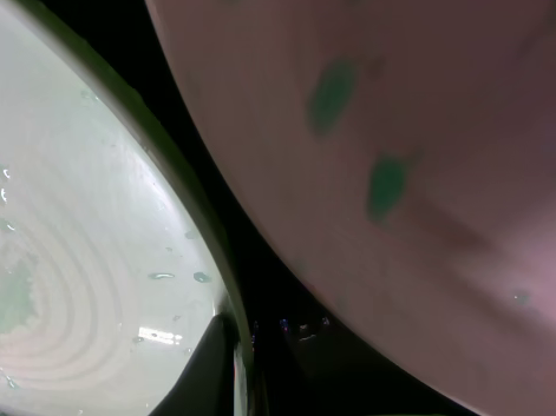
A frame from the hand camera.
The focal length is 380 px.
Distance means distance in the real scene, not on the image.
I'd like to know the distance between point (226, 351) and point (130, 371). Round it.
3 inches
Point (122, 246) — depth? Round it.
4 inches
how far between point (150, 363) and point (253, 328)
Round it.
2 inches
